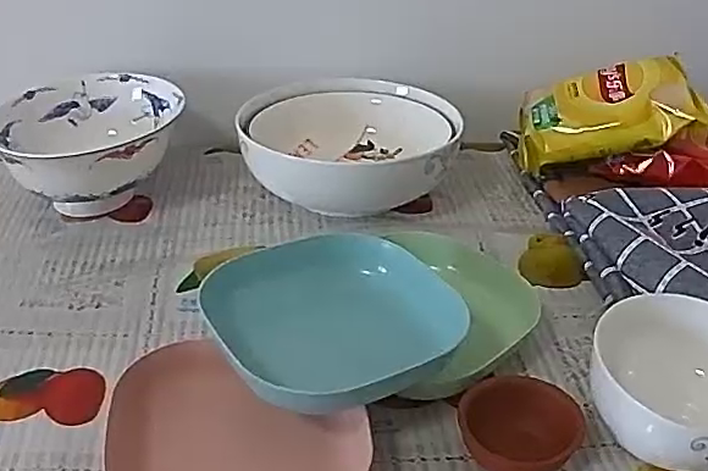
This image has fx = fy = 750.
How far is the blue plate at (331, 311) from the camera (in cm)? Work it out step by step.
True size: about 14.3 cm
Edge pixels: (223, 351), (455, 288)
Apparent size = sqrt((455 - 223)^2 + (351 - 288)^2) = 240 px
Distance = focal length * true size / apparent size = 750 * 14.3 / 240 = 44.7 cm
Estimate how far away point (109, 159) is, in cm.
55.1
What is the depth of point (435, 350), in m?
0.421
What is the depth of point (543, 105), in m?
0.687
